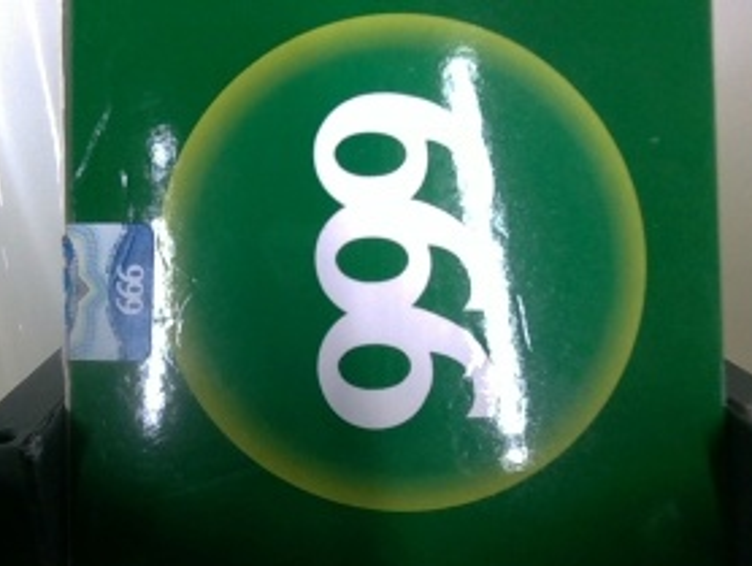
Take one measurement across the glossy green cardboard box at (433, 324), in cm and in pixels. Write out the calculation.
True span ≈ 6.6 cm
Edge pixels: (68, 324), (718, 324)
Apparent span = 718 - 68 = 650 px
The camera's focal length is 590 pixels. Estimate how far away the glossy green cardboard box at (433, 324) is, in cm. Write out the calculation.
Distance from the camera = focal length × true span / apparent span = 590 × 6.6 / 650 = 6.0 cm
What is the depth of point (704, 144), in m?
0.060
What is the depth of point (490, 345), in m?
0.059
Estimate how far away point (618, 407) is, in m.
0.060
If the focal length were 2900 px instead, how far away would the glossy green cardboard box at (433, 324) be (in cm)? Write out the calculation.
Distance from the camera = focal length × true span / apparent span = 2900 × 6.6 / 650 = 29.4 cm
